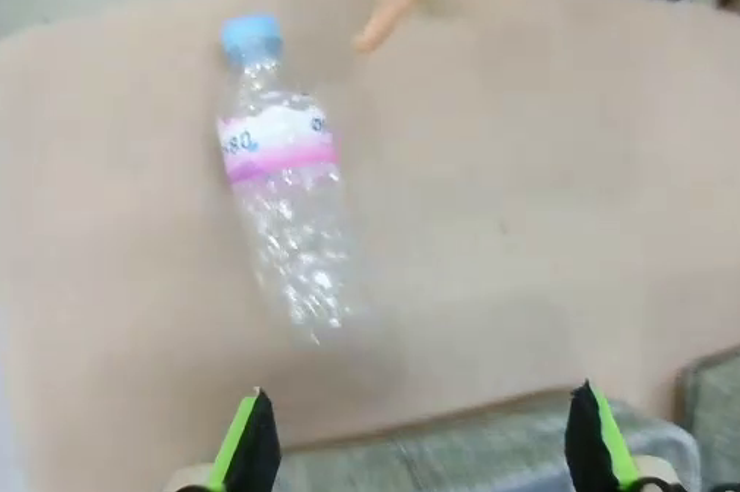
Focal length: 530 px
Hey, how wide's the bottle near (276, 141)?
2.1 inches

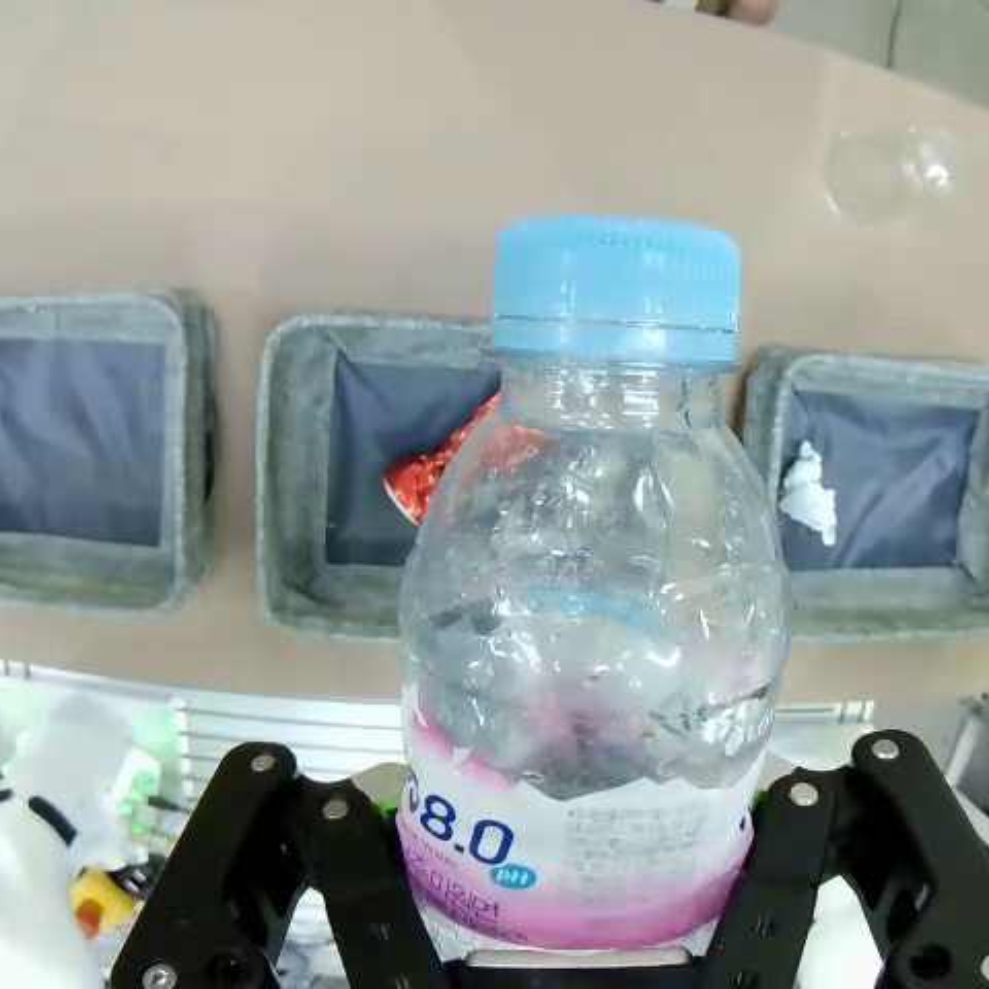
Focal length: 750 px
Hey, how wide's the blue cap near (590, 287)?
0.7 inches

